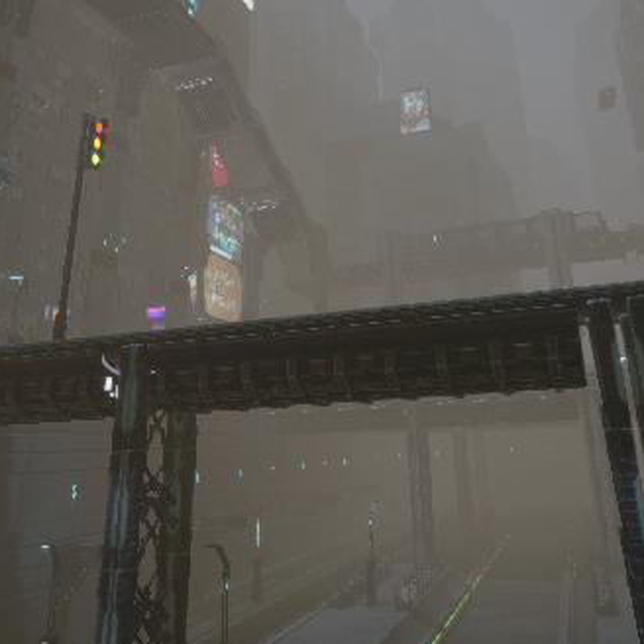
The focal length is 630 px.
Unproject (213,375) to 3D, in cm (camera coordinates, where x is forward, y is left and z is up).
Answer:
(1811, 292, -131)

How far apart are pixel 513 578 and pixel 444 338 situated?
4189 cm

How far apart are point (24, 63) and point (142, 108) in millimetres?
14198

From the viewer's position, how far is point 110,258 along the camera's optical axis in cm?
4488

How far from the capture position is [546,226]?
59511 millimetres

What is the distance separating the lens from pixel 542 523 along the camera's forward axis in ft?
241

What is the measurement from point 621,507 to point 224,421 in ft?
123

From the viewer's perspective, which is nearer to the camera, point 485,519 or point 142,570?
point 142,570

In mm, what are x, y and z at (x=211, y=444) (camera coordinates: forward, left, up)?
(47618, 7652, -8213)

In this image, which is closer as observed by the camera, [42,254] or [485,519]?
[42,254]

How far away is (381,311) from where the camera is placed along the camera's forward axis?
1555cm

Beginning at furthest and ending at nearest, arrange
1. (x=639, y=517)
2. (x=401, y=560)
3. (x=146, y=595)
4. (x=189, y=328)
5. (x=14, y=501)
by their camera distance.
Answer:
(x=401, y=560) > (x=14, y=501) > (x=146, y=595) > (x=189, y=328) > (x=639, y=517)

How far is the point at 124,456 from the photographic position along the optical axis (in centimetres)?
1924

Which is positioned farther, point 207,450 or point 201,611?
point 207,450

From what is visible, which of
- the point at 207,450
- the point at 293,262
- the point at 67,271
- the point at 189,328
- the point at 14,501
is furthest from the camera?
the point at 293,262

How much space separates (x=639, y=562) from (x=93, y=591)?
30.2 metres

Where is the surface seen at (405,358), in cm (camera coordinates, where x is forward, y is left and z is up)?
(1616, -217, -79)

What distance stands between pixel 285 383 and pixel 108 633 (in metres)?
7.84

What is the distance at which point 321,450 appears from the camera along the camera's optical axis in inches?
2636

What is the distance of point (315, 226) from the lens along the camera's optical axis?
6261cm

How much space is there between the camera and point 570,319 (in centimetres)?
1458

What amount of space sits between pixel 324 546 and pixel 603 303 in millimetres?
54420

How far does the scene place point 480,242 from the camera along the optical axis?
69.0m
